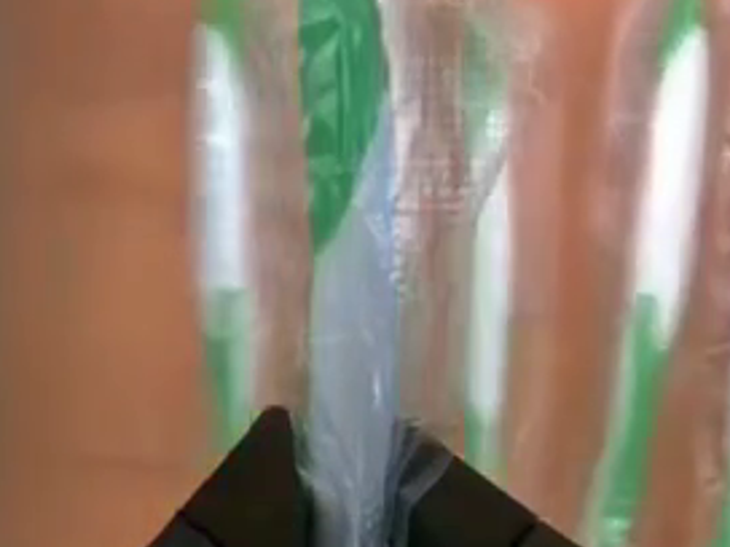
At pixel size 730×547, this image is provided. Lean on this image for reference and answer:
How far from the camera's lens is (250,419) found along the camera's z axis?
0.604ft

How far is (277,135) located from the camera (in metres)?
0.17

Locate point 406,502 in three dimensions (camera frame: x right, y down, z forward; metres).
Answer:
(0.004, 0.021, 0.080)

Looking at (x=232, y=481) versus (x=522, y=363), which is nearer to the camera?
(x=232, y=481)

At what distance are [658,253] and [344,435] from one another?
11.4cm

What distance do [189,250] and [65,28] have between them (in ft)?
0.17

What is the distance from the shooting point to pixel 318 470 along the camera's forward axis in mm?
87

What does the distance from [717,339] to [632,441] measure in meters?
0.03

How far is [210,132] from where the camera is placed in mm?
176

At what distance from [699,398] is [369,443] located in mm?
118

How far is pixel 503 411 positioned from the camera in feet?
0.61

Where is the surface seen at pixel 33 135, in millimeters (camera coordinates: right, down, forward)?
(-69, -29, 173)

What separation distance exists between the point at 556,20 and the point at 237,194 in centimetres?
7.2

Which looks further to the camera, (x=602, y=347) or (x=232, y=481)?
(x=602, y=347)

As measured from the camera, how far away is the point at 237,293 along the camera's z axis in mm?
182

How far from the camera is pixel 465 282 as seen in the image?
0.590 ft

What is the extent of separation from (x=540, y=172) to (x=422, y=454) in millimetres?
102

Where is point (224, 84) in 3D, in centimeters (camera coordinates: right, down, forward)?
(-2.9, -3.8, 17.5)

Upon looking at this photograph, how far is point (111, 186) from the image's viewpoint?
0.18m

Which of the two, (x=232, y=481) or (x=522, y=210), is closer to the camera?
(x=232, y=481)

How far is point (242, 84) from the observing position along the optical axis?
174 millimetres
